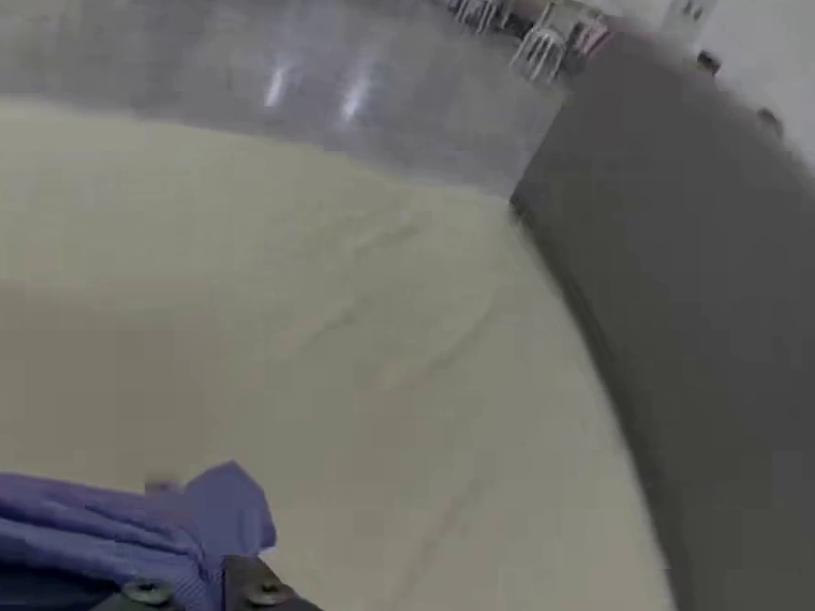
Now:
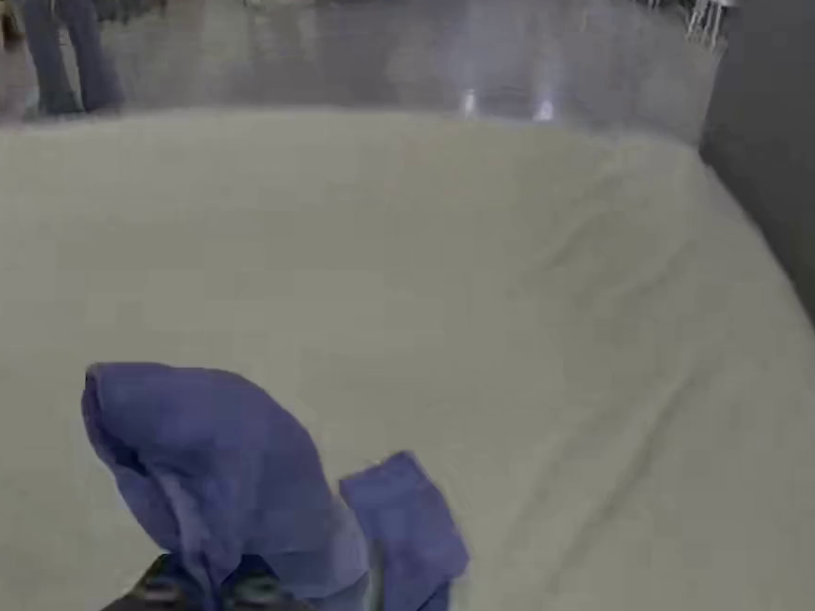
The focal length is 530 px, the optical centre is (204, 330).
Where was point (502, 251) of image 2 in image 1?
[270, 316]
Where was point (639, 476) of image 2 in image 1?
[404, 604]
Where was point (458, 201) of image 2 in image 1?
[228, 245]
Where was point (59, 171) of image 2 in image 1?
out of view
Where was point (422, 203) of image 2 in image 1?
[184, 246]
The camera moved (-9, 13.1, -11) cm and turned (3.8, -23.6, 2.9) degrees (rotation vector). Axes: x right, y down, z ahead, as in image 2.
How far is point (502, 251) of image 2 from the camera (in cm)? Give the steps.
In image 1: (270, 316)
Lens distortion: too large to triangulate
Depth ≈ 70.9 cm
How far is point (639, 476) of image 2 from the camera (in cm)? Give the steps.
In image 1: (404, 604)
Lens distortion: too large to triangulate
Depth ≈ 43.9 cm
